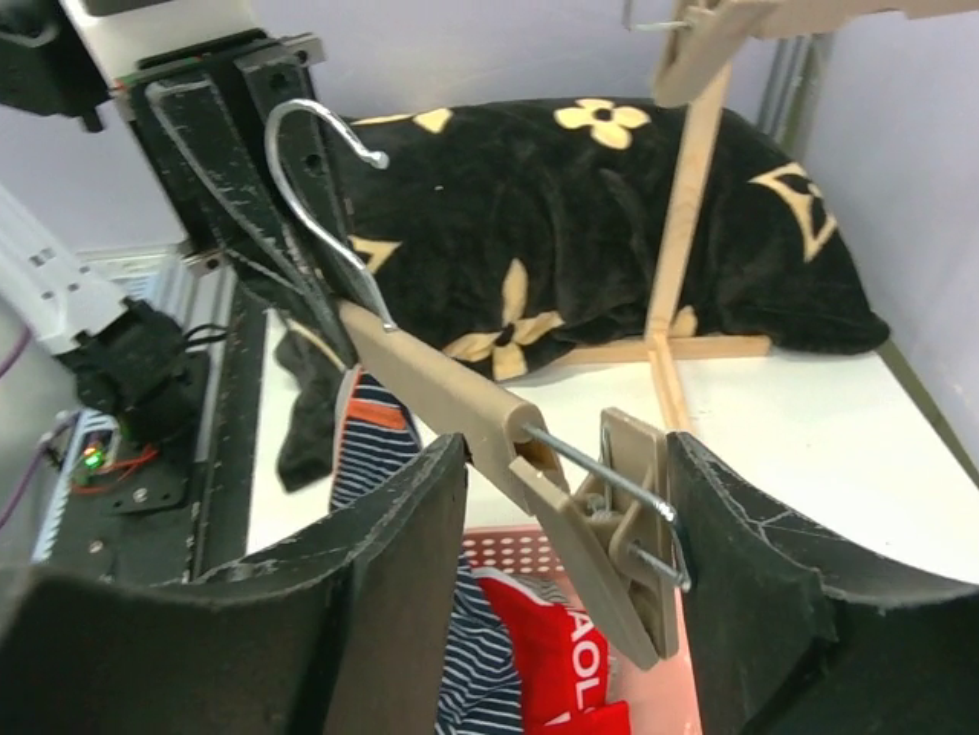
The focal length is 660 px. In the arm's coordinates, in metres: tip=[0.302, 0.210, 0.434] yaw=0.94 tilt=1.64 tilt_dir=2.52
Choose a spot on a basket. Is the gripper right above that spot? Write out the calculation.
Basket: pixel (513, 550)
Going straight down, the gripper lands at: (560, 463)
Error right in the image ≈ -0.015 m
Error up in the image ≈ 0.164 m (as if seen from straight overhead; perspective puts the point's pixel below the landing spot)
Image right, in the arm's axes = (cos(yaw), sin(yaw)) = (cos(0.94), sin(0.94)) = (0.590, 0.808)
Image up, in the arm's axes = (-sin(yaw), cos(yaw)) = (-0.808, 0.590)
Move = error right · image right + error up · image up = -0.015 · (0.590, 0.808) + 0.164 · (-0.808, 0.590) = (-0.141, 0.085) m
New position = tip + move = (0.302, 0.210) + (-0.141, 0.085) = (0.161, 0.295) m
Length of the move = √((-0.141)² + 0.085²) = 0.165 m
Lined up (within 0.02 m)? 0.165 ≥ 0.02, so no
